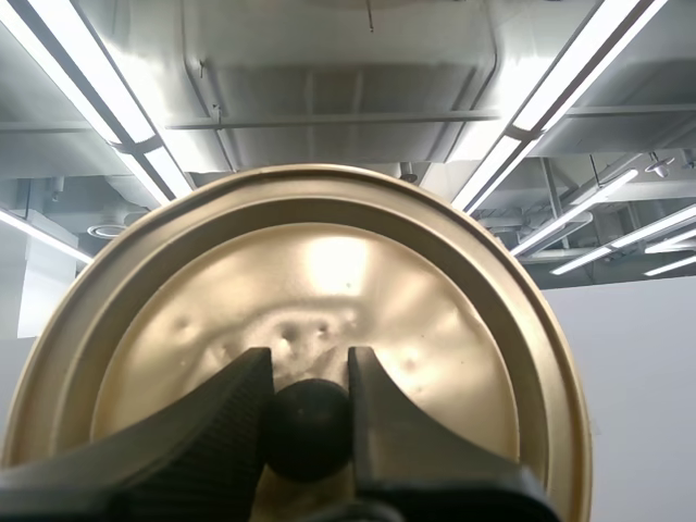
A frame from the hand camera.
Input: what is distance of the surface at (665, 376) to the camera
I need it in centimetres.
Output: Close to 48.7 cm.
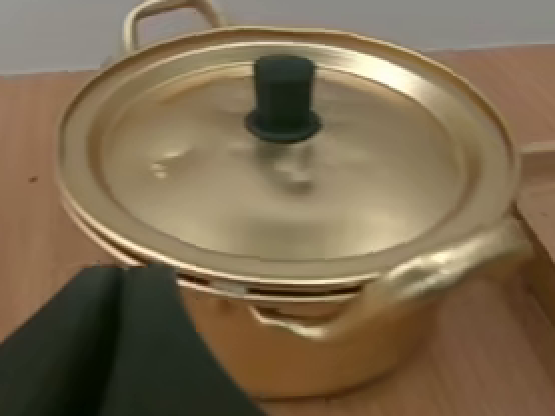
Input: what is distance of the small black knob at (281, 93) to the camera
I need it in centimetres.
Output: Close to 27.2 cm.
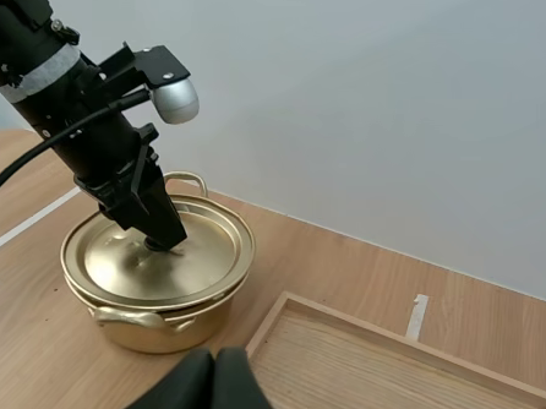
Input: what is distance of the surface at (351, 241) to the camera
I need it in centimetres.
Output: Close to 57.7 cm.
